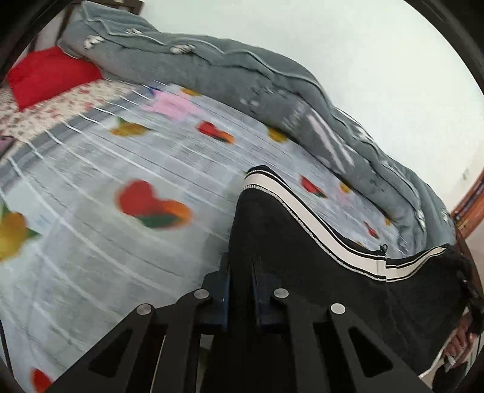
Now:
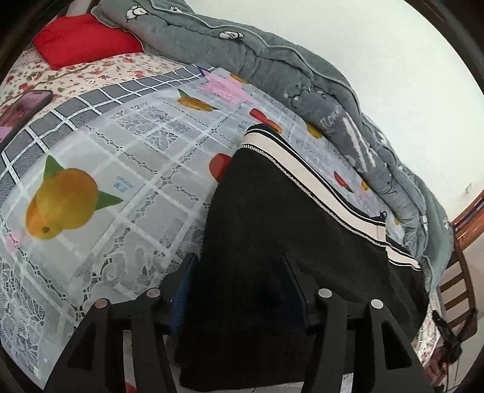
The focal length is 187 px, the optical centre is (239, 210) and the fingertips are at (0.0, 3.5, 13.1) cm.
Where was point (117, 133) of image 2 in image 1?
[46, 175]
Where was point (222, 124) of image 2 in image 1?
[150, 147]
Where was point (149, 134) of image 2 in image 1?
[71, 171]
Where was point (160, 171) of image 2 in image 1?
[72, 206]
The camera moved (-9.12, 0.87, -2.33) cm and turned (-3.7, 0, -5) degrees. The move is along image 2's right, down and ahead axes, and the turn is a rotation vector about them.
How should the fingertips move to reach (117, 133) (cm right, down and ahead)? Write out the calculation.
In image 1: (46, 175)
Lens distortion: too large to triangulate
Estimated depth ~ 14.0 cm
Right of the camera ~ -11.7 cm
Down from the camera ~ -7.3 cm
From the fingertips = (right, down, depth) - fingertips = (-11.7, -7.3, 14.0) - (0.0, 3.5, 13.1) = (-11.7, -10.8, 0.9) cm
Would the fingertips close on that exact spot? no
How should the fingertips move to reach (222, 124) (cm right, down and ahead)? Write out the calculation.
In image 1: (150, 147)
Lens distortion: too large to triangulate
Estimated depth ~ 24.6 cm
Right of the camera ~ -2.4 cm
Down from the camera ~ -12.2 cm
From the fingertips = (right, down, depth) - fingertips = (-2.4, -12.2, 24.6) - (0.0, 3.5, 13.1) = (-2.4, -15.7, 11.5) cm
Would the fingertips close on that exact spot? no
